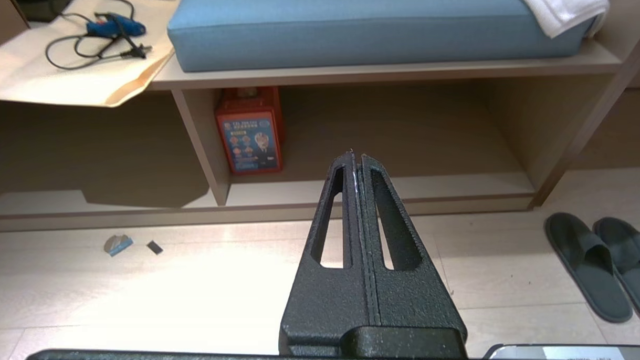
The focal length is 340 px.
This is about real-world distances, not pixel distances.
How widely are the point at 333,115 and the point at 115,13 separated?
1.963ft

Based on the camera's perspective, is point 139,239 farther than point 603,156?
No

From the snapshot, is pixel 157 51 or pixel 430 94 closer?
pixel 157 51

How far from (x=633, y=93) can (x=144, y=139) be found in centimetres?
164.1

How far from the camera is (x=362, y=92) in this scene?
111.1 centimetres

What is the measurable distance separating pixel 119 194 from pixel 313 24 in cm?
66.6

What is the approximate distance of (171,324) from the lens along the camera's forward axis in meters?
0.730

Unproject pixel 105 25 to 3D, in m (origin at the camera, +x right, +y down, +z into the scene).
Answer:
(-0.411, -0.297, 0.659)

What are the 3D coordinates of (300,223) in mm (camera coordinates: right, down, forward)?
(-51, 113, 890)

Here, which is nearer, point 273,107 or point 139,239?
point 273,107

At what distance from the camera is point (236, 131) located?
2.674 feet

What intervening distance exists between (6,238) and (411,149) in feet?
3.599

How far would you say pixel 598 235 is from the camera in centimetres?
82.8

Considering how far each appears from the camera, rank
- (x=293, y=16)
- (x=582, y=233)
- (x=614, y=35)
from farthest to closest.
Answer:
(x=582, y=233)
(x=614, y=35)
(x=293, y=16)

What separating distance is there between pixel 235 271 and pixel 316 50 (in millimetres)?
525

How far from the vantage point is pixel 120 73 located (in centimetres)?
59.7

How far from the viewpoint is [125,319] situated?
2.427 feet

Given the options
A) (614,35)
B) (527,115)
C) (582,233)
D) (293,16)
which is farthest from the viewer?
(527,115)

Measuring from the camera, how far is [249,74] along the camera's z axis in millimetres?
598

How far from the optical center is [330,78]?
23.54 inches

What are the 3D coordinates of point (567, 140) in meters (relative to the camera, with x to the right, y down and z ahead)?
(0.534, -0.086, 0.721)

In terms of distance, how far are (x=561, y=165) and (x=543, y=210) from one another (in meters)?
0.170

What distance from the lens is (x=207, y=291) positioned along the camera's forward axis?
777 millimetres
